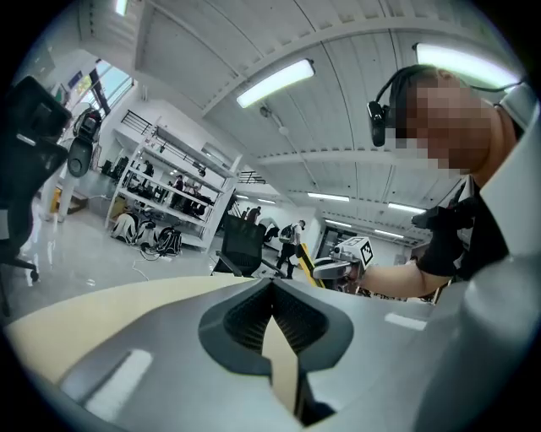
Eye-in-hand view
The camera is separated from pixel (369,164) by 207.4 cm.
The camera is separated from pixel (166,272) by 128.4 cm.
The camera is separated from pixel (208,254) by 262.8 cm.
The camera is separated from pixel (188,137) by 622.2 cm.
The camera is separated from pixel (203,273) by 175.4 cm.
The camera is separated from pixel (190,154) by 230.0 cm.
